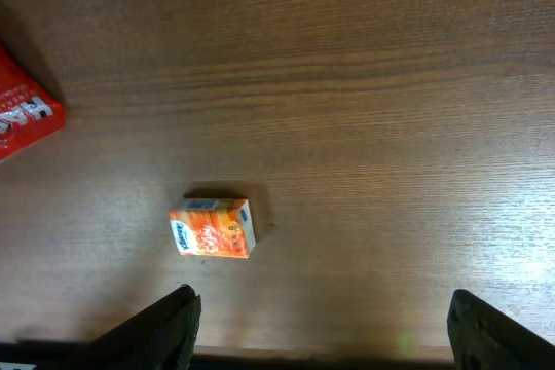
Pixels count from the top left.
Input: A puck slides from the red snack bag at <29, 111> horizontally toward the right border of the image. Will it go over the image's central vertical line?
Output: yes
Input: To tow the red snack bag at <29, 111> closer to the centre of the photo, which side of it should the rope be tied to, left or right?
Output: right
